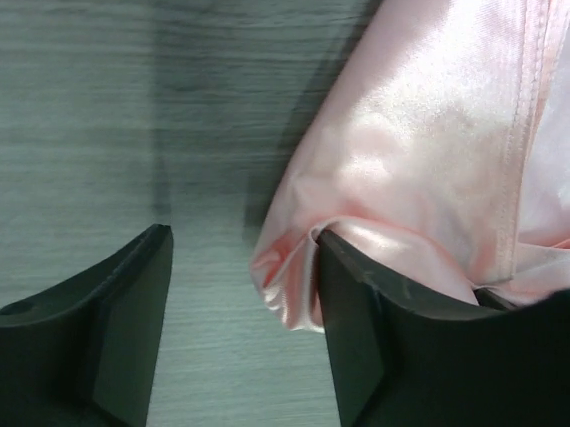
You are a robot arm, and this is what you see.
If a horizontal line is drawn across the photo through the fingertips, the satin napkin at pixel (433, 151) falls above it.
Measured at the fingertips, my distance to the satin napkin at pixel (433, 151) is 0.08 meters.
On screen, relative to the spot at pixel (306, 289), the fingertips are higher.
